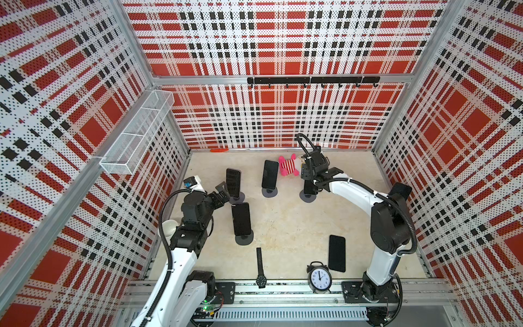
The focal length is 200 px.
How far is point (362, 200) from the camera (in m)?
0.548
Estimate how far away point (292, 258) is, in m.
0.839
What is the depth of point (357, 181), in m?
0.591
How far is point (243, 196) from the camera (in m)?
1.032
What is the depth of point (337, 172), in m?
0.673
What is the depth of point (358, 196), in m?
0.557
